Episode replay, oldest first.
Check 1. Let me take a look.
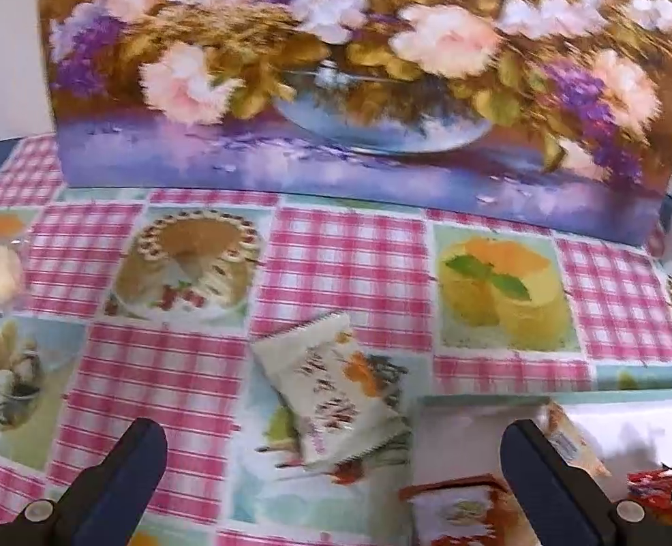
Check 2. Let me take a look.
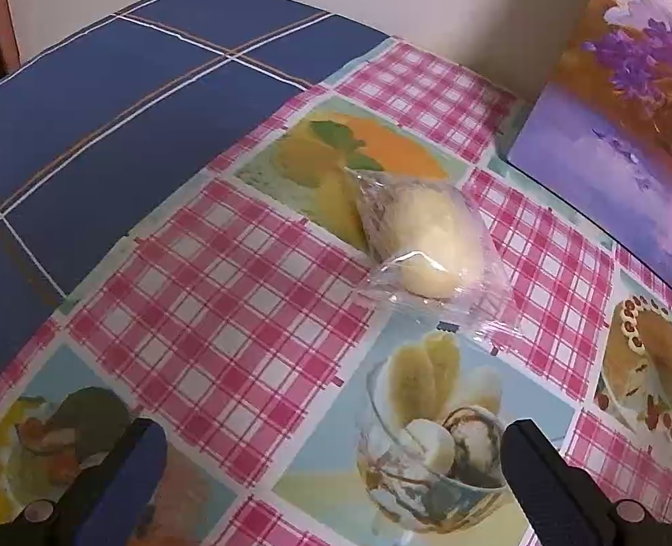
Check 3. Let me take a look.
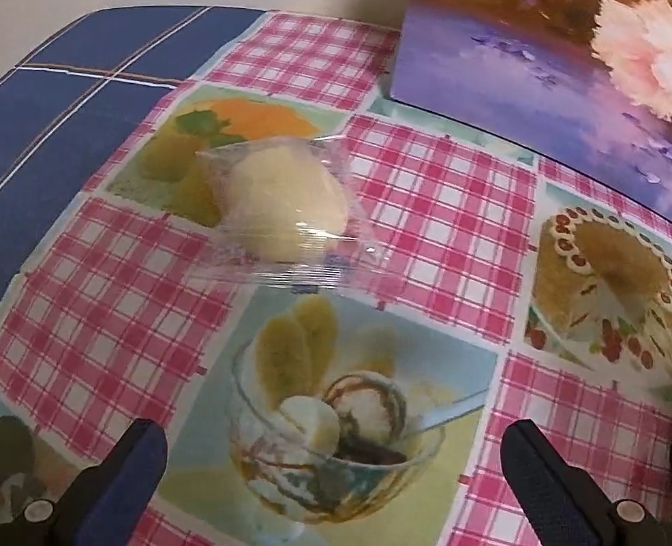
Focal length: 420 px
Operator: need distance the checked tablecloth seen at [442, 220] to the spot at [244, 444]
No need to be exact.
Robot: 15 cm.
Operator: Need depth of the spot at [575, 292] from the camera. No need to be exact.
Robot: 20 cm.
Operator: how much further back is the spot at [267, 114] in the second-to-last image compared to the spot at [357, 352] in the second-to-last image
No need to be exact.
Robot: 9 cm.
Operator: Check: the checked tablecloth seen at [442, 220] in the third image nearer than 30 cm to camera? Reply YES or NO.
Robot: YES.
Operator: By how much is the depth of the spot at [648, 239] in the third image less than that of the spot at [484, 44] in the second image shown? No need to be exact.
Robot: 13 cm.
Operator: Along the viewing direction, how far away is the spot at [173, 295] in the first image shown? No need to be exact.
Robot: 29 cm.
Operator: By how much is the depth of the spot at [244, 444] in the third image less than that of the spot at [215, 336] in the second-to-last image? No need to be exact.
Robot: 3 cm.
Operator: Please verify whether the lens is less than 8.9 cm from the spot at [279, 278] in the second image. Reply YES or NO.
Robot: NO.
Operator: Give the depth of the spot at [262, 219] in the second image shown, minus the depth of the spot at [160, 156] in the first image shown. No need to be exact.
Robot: -11 cm.
